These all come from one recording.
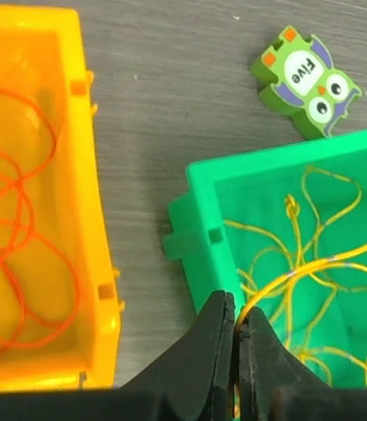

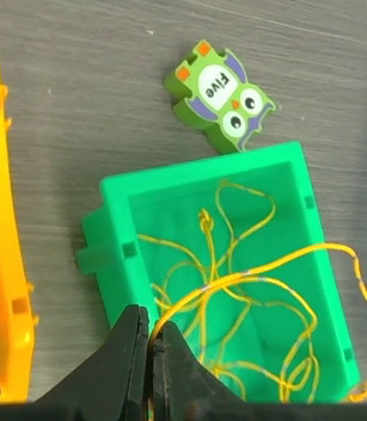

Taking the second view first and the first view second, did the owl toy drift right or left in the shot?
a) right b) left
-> a) right
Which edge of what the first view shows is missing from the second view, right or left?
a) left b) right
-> a) left
